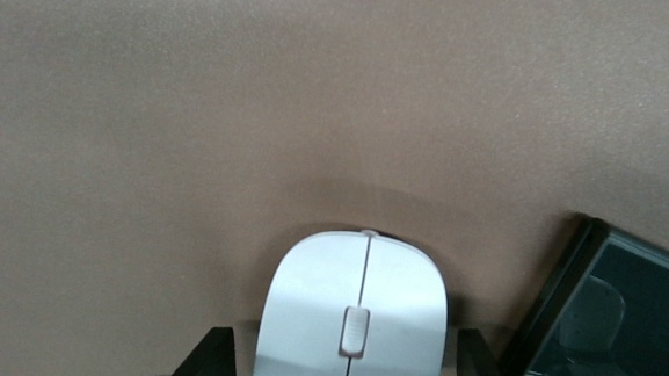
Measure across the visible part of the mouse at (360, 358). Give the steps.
Physical size: about 5.6 cm
Edges: (258, 344), (439, 370)
Apparent size = sqrt((439 - 258)^2 + (370 - 344)^2) = 183 px
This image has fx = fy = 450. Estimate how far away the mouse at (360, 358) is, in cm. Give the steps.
Depth = focal length * physical size / apparent size = 450 * 5.6 / 183 = 13.8 cm
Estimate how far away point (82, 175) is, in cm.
14.1
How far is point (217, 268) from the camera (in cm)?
14.8
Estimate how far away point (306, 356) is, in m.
0.135
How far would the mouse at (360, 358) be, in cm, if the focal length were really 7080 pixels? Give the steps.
Depth = focal length * physical size / apparent size = 7080 * 5.6 / 183 = 216.7 cm
